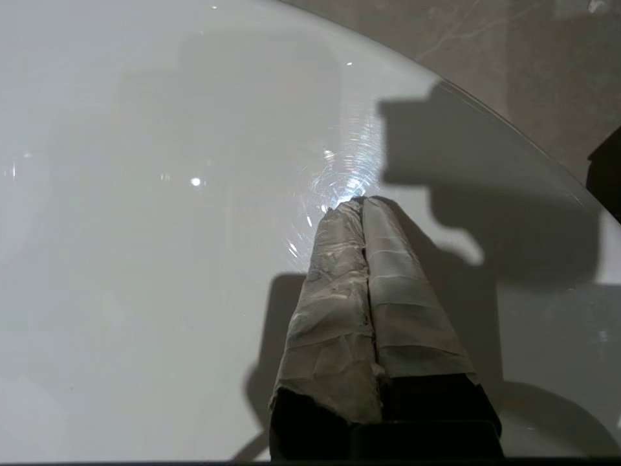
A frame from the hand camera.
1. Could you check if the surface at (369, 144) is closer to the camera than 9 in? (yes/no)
yes
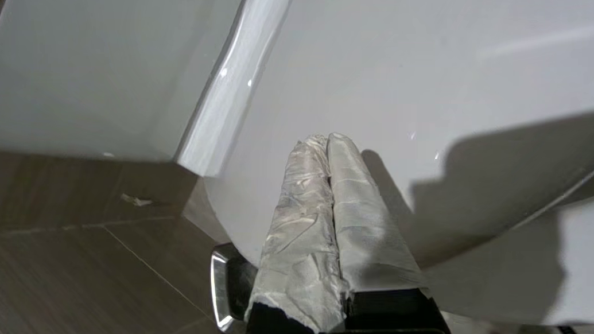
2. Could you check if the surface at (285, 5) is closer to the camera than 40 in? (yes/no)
yes
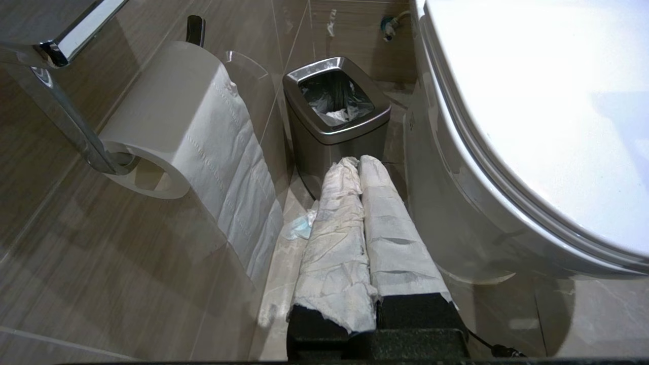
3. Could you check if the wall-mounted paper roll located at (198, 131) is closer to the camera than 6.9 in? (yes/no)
no
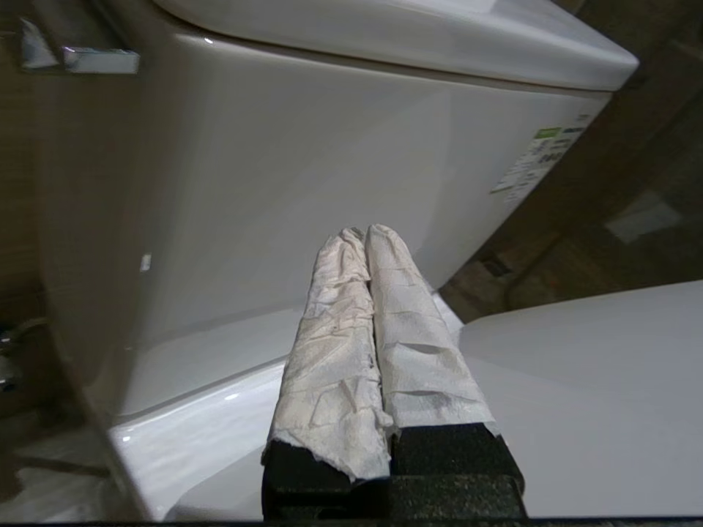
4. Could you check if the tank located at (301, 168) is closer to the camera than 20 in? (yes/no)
yes
